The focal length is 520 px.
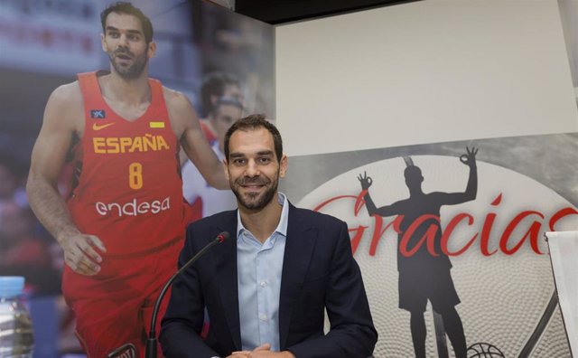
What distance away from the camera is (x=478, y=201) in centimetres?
273

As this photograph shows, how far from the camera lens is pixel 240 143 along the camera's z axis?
1979mm

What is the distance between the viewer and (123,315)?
2344 millimetres

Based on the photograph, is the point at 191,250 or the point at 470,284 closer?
the point at 191,250

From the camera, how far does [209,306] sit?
6.20 ft

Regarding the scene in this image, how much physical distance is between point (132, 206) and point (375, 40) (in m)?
1.74

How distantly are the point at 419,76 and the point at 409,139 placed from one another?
1.23 feet

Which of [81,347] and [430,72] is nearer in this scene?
[81,347]

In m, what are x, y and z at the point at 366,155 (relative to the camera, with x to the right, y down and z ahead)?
(0.45, -0.14, 3.01)

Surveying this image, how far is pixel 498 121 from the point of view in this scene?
108 inches

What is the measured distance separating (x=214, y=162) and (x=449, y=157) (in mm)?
1293

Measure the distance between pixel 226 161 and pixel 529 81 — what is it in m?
1.72

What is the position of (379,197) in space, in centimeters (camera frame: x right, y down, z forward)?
(52, 11, 294)

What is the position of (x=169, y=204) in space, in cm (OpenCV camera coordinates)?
(-60, 13, 261)

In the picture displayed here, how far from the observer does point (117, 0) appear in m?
2.52

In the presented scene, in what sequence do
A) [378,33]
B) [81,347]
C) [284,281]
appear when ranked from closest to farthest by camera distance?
1. [284,281]
2. [81,347]
3. [378,33]

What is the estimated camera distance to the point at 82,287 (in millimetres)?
2229

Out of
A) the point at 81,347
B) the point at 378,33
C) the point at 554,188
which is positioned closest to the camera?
the point at 81,347

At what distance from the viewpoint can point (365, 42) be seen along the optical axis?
10.4 feet

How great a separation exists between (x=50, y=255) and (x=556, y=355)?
7.72 feet

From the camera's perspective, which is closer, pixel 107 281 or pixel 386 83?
pixel 107 281

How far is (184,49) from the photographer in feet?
9.29

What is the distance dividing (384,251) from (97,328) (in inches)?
59.4
